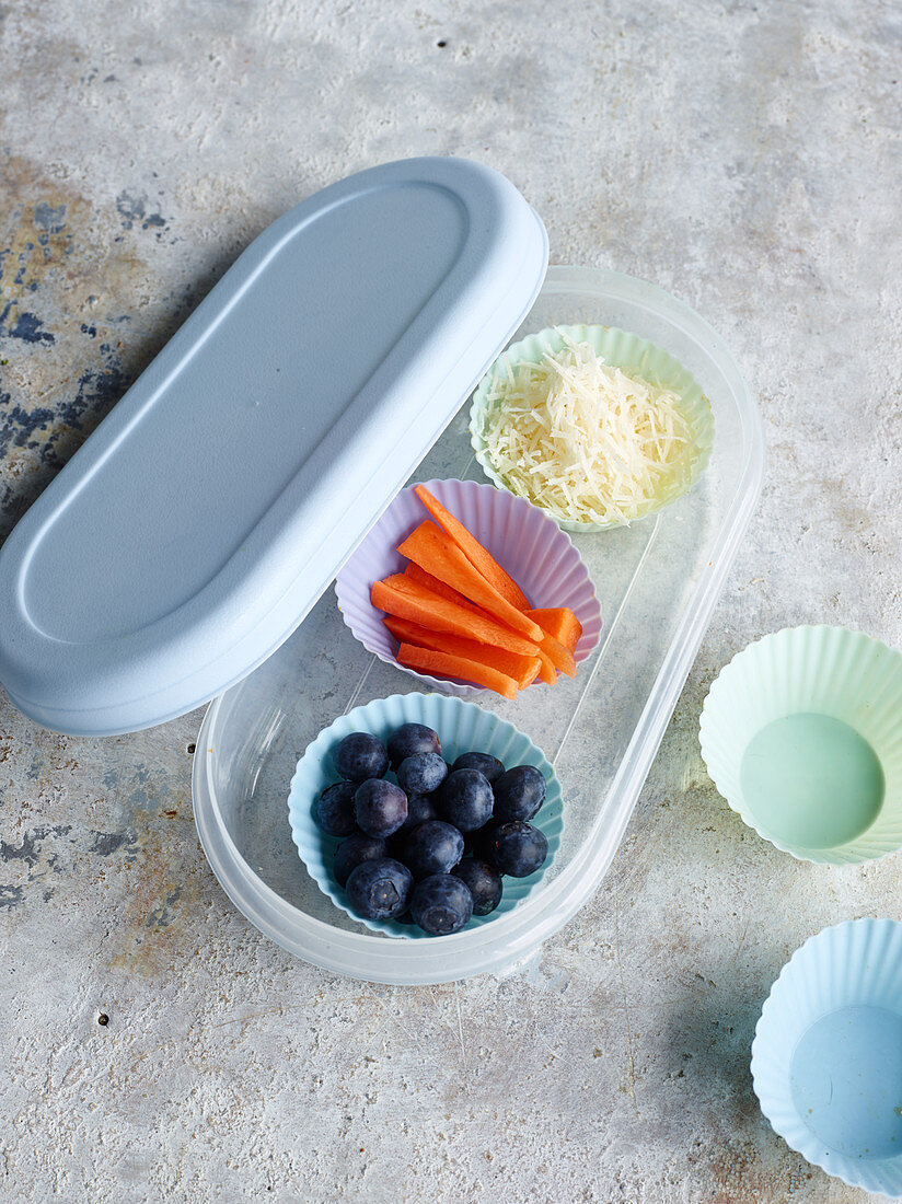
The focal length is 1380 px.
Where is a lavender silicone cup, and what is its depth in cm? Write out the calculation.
Location: (504, 542)
Edge pixels: (339, 574), (580, 558)
Apparent size = sqrt((580 - 339)^2 + (574 - 558)^2) = 242 px
Real size: about 6.6 cm
Depth = focal length * real size / apparent size = 1380 * 6.6 / 242 = 37.6 cm
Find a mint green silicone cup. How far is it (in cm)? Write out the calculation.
Location: (614, 357)
Edge pixels: (477, 388), (713, 426)
Apparent size = sqrt((713 - 477)^2 + (426 - 388)^2) = 239 px
Real size: about 7.0 cm
Depth = focal length * real size / apparent size = 1380 * 7.0 / 239 = 40.4 cm
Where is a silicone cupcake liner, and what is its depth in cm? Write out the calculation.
Location: (454, 742)
Edge pixels: (288, 809), (551, 766)
Apparent size = sqrt((551 - 288)^2 + (809 - 766)^2) = 266 px
Real size: about 6.8 cm
Depth = focal length * real size / apparent size = 1380 * 6.8 / 266 = 35.3 cm
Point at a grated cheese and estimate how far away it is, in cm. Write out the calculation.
Location: (586, 437)
Edge pixels: (487, 398), (689, 476)
Apparent size = sqrt((689 - 487)^2 + (476 - 398)^2) = 217 px
Real size: about 6.0 cm
Depth = focal length * real size / apparent size = 1380 * 6.0 / 217 = 38.2 cm
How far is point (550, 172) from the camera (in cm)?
45.2
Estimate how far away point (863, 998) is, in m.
0.34
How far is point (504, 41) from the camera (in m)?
0.47
